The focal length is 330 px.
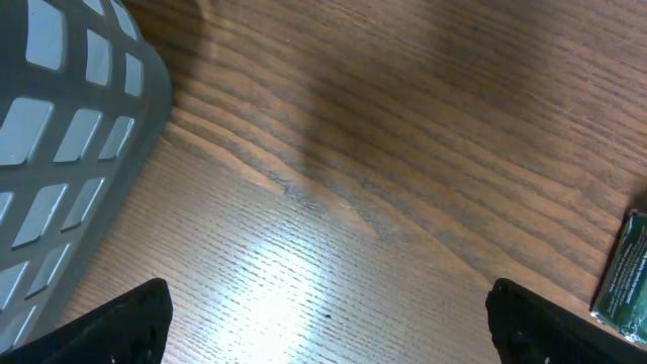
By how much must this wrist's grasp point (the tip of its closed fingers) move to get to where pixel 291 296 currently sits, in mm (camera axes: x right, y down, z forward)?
(-21, 36, 104)

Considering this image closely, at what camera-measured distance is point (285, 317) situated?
0.657 feet

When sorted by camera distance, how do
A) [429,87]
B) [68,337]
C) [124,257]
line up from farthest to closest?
[124,257] → [429,87] → [68,337]

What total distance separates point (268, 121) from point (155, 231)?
99 millimetres

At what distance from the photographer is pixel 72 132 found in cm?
12.2

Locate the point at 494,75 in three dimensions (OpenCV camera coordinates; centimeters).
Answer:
(9.3, -6.0, 18.1)

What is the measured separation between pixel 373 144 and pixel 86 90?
0.444 feet

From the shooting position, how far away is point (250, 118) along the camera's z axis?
19.5cm

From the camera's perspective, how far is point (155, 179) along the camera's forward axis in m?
0.203

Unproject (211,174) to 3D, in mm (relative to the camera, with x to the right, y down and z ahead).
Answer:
(-70, -5, 199)

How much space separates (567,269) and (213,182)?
0.692 ft

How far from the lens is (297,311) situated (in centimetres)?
19.9

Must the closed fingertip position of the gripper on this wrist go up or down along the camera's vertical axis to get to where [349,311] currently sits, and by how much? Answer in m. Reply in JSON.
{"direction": "down", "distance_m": 0.044}

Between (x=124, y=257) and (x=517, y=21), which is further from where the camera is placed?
(x=124, y=257)

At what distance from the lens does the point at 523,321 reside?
0.257ft

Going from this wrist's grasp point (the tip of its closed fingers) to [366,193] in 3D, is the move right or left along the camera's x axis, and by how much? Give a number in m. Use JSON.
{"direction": "right", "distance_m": 0.024}

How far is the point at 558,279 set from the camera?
18.4cm

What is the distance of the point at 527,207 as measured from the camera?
0.183 metres

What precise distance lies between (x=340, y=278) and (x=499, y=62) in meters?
0.153

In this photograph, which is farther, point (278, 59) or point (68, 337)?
point (278, 59)

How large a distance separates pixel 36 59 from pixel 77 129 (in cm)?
3.3

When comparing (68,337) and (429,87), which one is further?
(429,87)

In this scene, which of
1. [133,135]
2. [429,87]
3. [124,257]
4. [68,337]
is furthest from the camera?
[124,257]

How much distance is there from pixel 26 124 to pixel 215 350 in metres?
0.164

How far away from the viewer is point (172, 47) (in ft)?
0.648

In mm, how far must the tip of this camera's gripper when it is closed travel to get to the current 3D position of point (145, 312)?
47

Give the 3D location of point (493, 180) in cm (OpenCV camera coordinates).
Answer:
(9.4, -0.1, 18.4)
